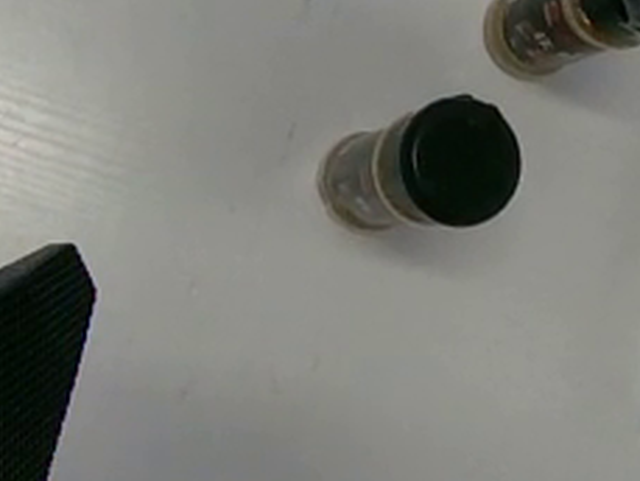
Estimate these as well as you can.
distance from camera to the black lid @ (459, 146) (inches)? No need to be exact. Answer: 13
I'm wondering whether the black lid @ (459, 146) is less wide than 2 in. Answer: Yep.
